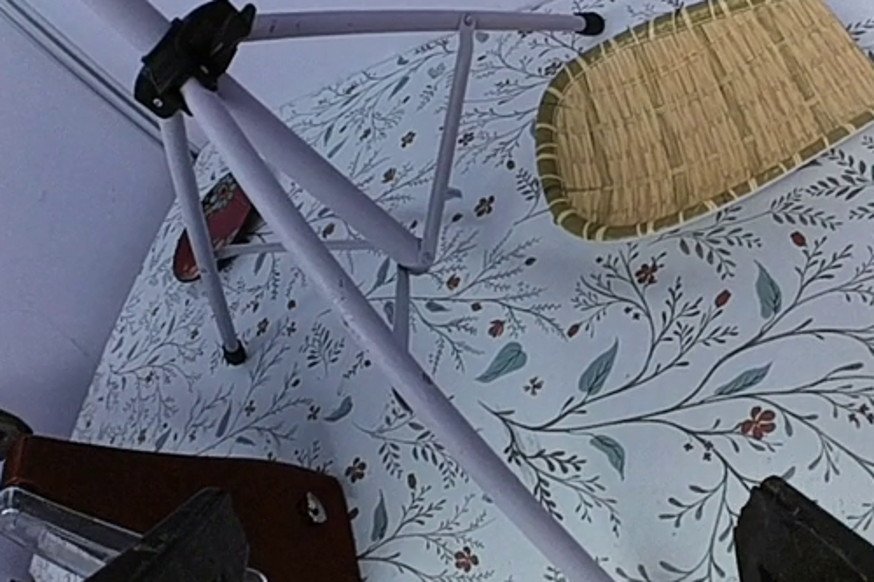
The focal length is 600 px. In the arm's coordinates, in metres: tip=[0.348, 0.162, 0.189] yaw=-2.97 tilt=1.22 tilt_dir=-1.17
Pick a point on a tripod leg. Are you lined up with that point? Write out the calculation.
Tripod leg: pixel (179, 161)
Spot straight below the gripper: (719, 575)
Offset right in the image ≈ -0.179 m
Offset up in the image ≈ 0.188 m
Image right, in the arm's axes = (cos(yaw), sin(yaw)) = (cos(-2.97), sin(-2.97)) = (-0.985, -0.171)
Image up, in the arm's axes = (-sin(yaw), cos(yaw)) = (0.171, -0.985)
Move = offset right × image right + offset up × image up = -0.179 × (-0.985, -0.171) + 0.188 × (0.171, -0.985) = (0.208, -0.155) m
New position = tip + move = (0.348, 0.162) + (0.208, -0.155) = (0.556, 0.007) m
Length of the move = √(0.208² + (-0.155)²) = 0.259 m
Lined up (within 0.02 m)? 0.259 ≥ 0.02, so no
